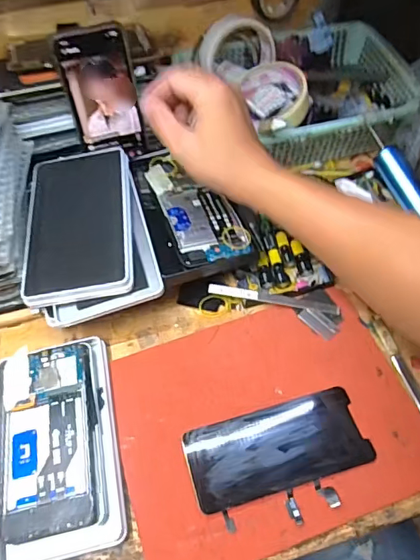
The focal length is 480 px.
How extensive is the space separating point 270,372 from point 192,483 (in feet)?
0.391

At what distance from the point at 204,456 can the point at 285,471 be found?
0.223 ft

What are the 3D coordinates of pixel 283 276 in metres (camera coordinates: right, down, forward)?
(0.075, -0.002, 0.496)

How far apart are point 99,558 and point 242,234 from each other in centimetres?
31.3

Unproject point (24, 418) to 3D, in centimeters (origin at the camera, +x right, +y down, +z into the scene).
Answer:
(-16.0, 12.0, 41.4)

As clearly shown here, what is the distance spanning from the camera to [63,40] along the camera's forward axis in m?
0.491

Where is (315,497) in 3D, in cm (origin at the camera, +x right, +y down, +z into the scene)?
(8.4, 17.3, 37.4)

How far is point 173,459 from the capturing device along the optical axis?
39.7cm

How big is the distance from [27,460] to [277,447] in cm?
20.8

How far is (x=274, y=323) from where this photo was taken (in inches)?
18.33

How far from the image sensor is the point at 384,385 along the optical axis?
1.406ft

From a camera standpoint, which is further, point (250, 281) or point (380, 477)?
point (250, 281)

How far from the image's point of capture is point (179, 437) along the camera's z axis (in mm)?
407

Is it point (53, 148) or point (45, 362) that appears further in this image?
point (53, 148)

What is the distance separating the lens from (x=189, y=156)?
1.321 ft

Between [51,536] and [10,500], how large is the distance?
0.142 ft

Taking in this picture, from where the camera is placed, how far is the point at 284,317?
1.541 feet

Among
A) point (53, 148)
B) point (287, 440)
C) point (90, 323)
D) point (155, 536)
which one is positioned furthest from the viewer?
point (53, 148)

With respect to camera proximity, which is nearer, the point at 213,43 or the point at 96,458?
the point at 96,458

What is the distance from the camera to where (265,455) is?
396 mm

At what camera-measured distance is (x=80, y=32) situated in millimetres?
493

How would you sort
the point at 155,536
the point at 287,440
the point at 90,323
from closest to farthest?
the point at 155,536 < the point at 287,440 < the point at 90,323

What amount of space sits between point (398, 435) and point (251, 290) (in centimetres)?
18.6
